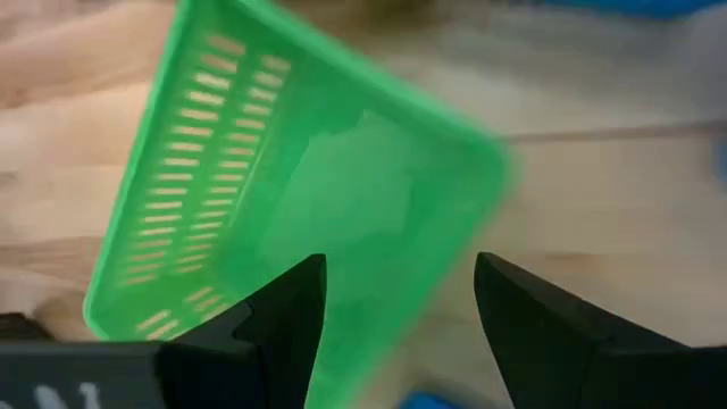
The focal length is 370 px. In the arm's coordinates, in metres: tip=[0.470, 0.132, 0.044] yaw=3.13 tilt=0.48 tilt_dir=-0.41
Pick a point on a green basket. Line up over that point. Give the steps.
Green basket: pixel (299, 159)
Where the gripper would land: (440, 233)
Offset right in the image ≈ -0.066 m
Offset up in the image ≈ 0.028 m
Image right, in the arm's axes = (cos(yaw), sin(yaw)) = (cos(3.13), sin(3.13)) = (-1.000, 0.012)
Image up, in the arm's axes = (-sin(yaw), cos(yaw)) = (-0.012, -1.000)
Move = offset right · image right + offset up · image up = -0.066 · (-1.000, 0.012) + 0.028 · (-0.012, -1.000) = (0.066, -0.029) m
Goal = tip + move = (0.470, 0.132) + (0.066, -0.029) = (0.536, 0.103) m
Distance to move = √(0.066² + (-0.029)²) = 0.072 m
Lined up to begin with (within 0.02 m)? 0.072 ≥ 0.02, so no
